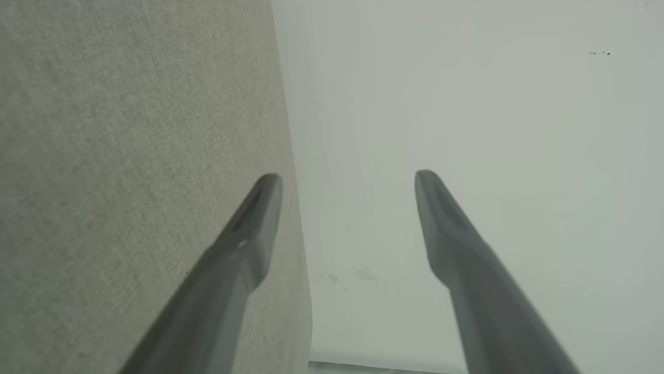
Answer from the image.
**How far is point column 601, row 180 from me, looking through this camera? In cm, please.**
Approx. 64.7 cm.

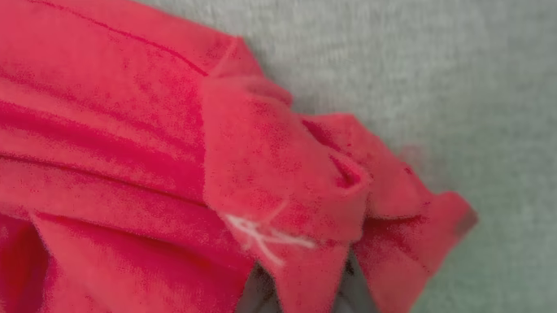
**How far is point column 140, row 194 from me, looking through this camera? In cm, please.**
Approx. 10.9 cm.

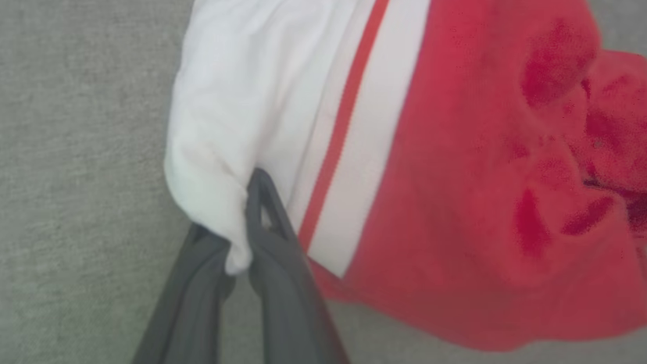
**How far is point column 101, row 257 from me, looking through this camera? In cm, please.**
Approx. 12.7 cm.

